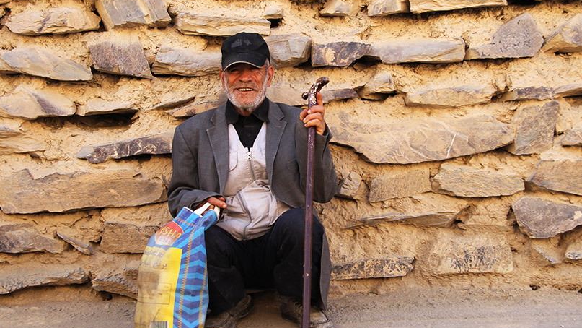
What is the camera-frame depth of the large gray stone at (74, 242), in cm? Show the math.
Opposite edges: (56, 234), (93, 247)
Physical size across the view ~ 19.8 cm
Apparent size = sqrt((93 - 56)**2 + (247 - 234)**2) = 39 px
Focal length ~ 590 px
Depth = focal length * physical size / apparent size = 590 * 19.8 / 39 = 299.5 cm
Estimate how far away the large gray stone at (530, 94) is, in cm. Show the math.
Opposite edges: (502, 95), (553, 94)
Physical size across the view ~ 26.1 cm
Apparent size = sqrt((553 - 502)**2 + (95 - 94)**2) = 51 px
Depth = focal length * physical size / apparent size = 590 * 26.1 / 51 = 301.9 cm
